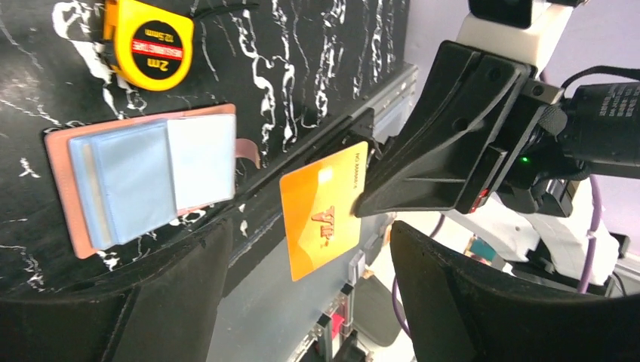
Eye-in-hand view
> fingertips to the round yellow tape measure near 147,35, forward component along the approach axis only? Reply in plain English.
The round yellow tape measure near 147,35: 13.6 cm.
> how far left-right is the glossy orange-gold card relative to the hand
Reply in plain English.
Probably 0.6 cm right.
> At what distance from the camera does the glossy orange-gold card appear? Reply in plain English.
Close to 16.9 cm.
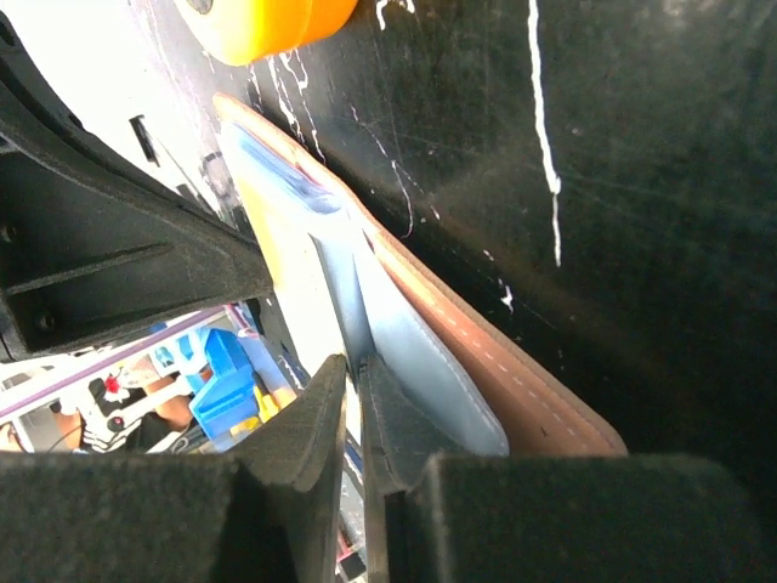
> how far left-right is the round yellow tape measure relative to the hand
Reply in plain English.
Probably 1.4 cm left.
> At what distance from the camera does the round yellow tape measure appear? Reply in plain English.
Close to 7.3 cm.
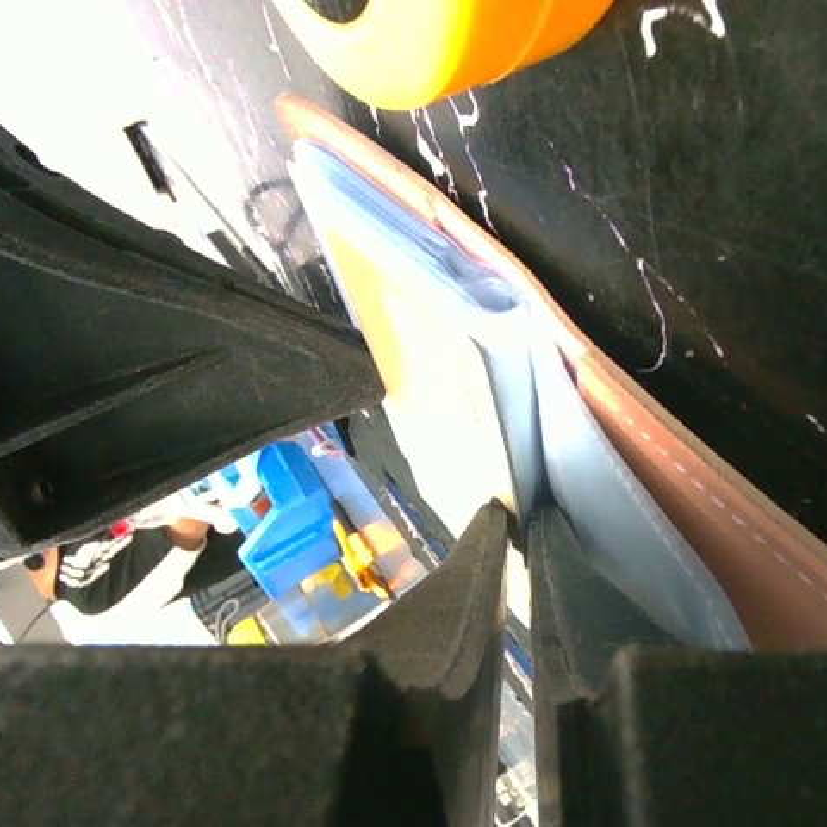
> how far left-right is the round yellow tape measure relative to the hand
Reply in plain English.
Probably 0.7 cm left.
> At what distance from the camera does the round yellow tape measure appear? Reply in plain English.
Close to 6.0 cm.
